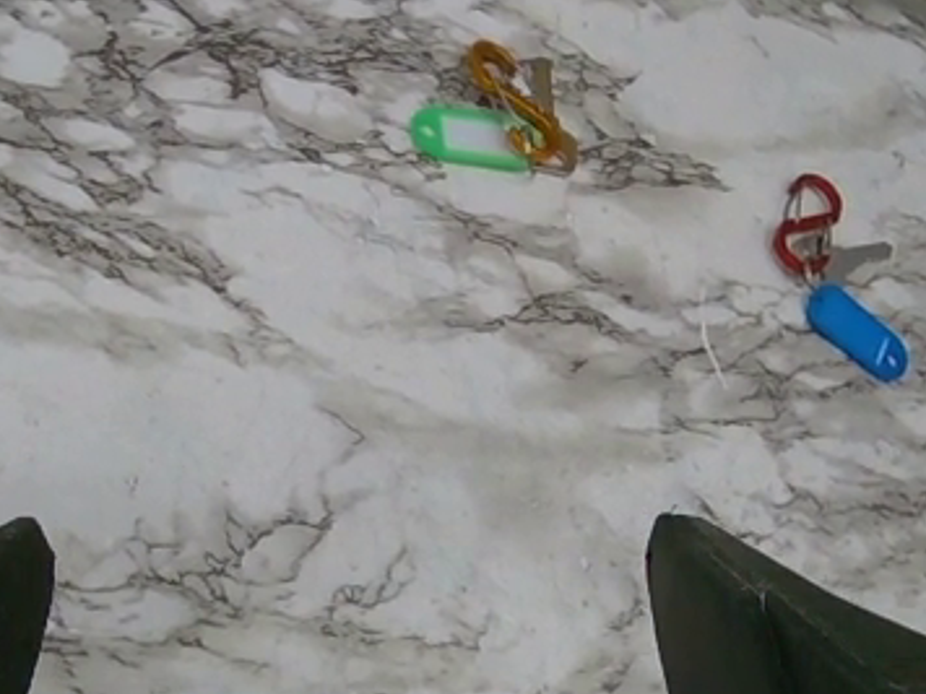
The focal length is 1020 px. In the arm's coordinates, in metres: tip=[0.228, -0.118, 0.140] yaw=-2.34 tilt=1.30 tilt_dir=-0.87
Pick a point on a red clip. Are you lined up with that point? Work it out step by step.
Red clip: pixel (797, 224)
Spot straight below the gripper: (197, 676)
Gap right in the picture ≈ 0.219 m
Gap up in the picture ≈ 0.182 m
Picture right, in the arm's axes = (cos(yaw), sin(yaw)) = (cos(-2.34), sin(-2.34)) = (-0.696, -0.718)
Picture up, in the arm's axes = (-sin(yaw), cos(yaw)) = (0.718, -0.696)
Move = gap right × picture right + gap up × picture up = 0.219 × (-0.696, -0.718) + 0.182 × (0.718, -0.696) = (-0.022, -0.284) m
Goal = tip + move = (0.228, -0.118) + (-0.022, -0.284) = (0.206, -0.402) m
Length of the move = √((-0.022)² + (-0.284)²) = 0.285 m
Lined up (within 0.02 m)? 0.285 ≥ 0.02, so no
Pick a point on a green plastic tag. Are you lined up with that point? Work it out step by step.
Green plastic tag: pixel (451, 133)
Spot straight below the gripper: (197, 676)
Gap right in the picture ≈ 0.074 m
Gap up in the picture ≈ 0.189 m
Picture right, in the arm's axes = (cos(yaw), sin(yaw)) = (cos(-2.34), sin(-2.34)) = (-0.696, -0.718)
Picture up, in the arm's axes = (-sin(yaw), cos(yaw)) = (0.718, -0.696)
Move = gap right × picture right + gap up × picture up = 0.074 × (-0.696, -0.718) + 0.189 × (0.718, -0.696) = (0.084, -0.185) m
Goal = tip + move = (0.228, -0.118) + (0.084, -0.185) = (0.312, -0.303) m
Length of the move = √(0.084² + (-0.185)²) = 0.203 m
Lined up (within 0.02 m)? 0.203 ≥ 0.02, so no
